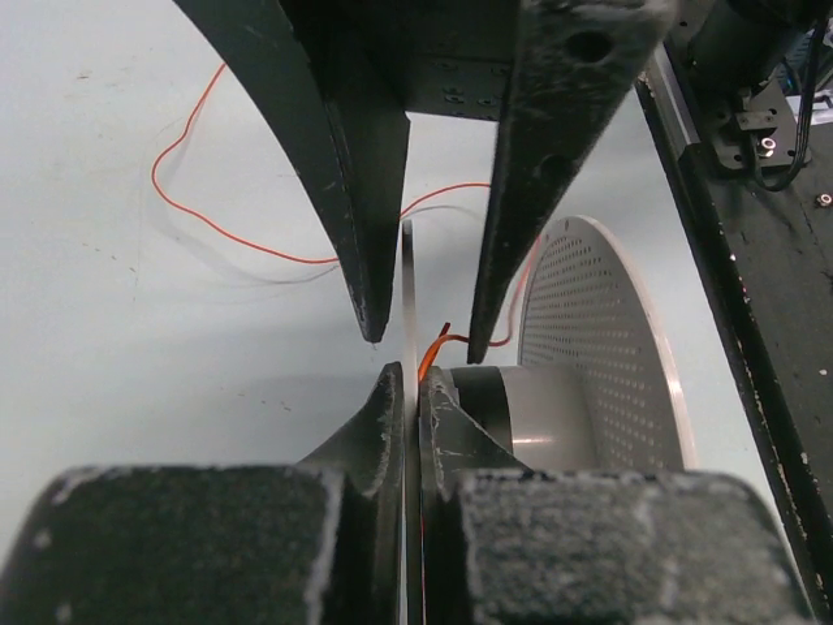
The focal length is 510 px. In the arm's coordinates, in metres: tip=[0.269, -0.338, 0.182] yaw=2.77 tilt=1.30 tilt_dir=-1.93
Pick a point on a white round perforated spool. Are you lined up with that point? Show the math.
White round perforated spool: at (591, 322)
Spot straight below the gripper: (432, 462)
Offset right in the picture ≈ 0.059 m
Offset up in the picture ≈ 0.024 m
Picture right, in the arm's axes = (cos(yaw), sin(yaw)) = (cos(2.77), sin(2.77)) = (-0.932, 0.363)
Picture up, in the arm's axes = (-sin(yaw), cos(yaw)) = (-0.363, -0.932)
Move = offset right * picture right + offset up * picture up = 0.059 * (-0.932, 0.363) + 0.024 * (-0.363, -0.932) = (-0.064, -0.001) m
New position = tip + move = (0.269, -0.338) + (-0.064, -0.001) = (0.205, -0.339) m
Distance to move = sqrt((-0.064)^2 + (-0.001)^2) = 0.064 m
Lined up (within 0.02 m)? 0.064 >= 0.02, so no
